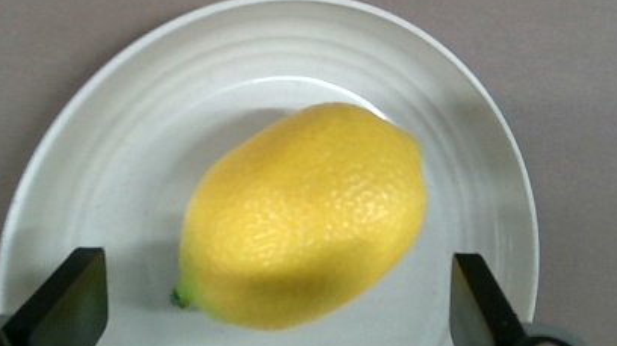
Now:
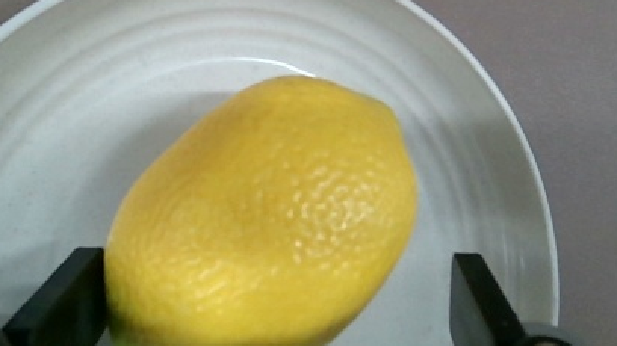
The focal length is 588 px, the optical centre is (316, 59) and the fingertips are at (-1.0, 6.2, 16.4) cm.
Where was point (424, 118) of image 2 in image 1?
[430, 118]
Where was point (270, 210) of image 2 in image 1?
[313, 199]
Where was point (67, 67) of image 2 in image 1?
[154, 85]
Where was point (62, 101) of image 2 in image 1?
[150, 112]
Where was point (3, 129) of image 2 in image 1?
[108, 134]
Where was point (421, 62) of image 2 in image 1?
[432, 79]
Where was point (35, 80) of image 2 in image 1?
[130, 97]
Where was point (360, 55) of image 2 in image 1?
[383, 72]
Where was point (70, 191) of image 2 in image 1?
[156, 180]
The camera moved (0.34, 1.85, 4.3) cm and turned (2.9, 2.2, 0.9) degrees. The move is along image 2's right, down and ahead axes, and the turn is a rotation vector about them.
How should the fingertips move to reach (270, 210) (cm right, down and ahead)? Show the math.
In image 1: (313, 199)
Lens distortion: small
Without the rotation = (313, 199) rotated by (-2.9, -2.2, -0.9) degrees = (293, 231)
Shift in x = 293 − 270 = 23 px
Pixels from centre = 293 − 316 = -23 px
Depth = (focal length × move right − pixels from centre × move ahead) ÷ shift = (588 × 0.34 − (-23) × 4.3) ÷ 23 = (199.92 − (-98.9)) ÷ 23 = 298.82 ÷ 23 = 13.0 cm
Right of the camera = (x − centre x) × depth ÷ focal length = (270 − 316) × 13.0 ÷ 588 = -1.0 cm
Down from the camera = (y − centre y) × depth ÷ focal length = (210 − 59) × 13.0 ÷ 588 = 3.3 cm
Offset = (right, down, depth) − fingertips = (-1.0, 3.3, 13.0) − (-1.0, 6.2, 16.4) = (0.0, -2.9, -3.4) cm
Is that point where the fingertips would close? no
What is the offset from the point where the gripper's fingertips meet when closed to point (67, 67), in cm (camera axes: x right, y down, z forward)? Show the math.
In image 1: (154, 85)
Lens distortion: small
Without the rotation = (154, 85) rotated by (-2.9, -2.2, -0.9) degrees = (129, 118)
Shift in x = 129 − 67 = 62 px
Pixels from centre = 129 − 316 = -187 px
Depth = (focal length × move right − pixels from centre × move ahead) ÷ shift = (588 × 0.34 − (-187) × 4.3) ÷ 62 = (199.92 − (-804.1)) ÷ 62 = 1004.02 ÷ 62 = 16.2 cm
Right of the camera = (x − centre x) × depth ÷ focal length = (67 − 316) × 16.2 ÷ 588 = -6.9 cm
Down from the camera = (y − centre y) × depth ÷ focal length = (67 − 59) × 16.2 ÷ 588 = 0.2 cm
Offset = (right, down, depth) − fingertips = (-6.9, 0.2, 16.2) − (-1.0, 6.2, 16.4) = (-5.9, -6.0, -0.2) cm
Is that point where the fingertips would close? no
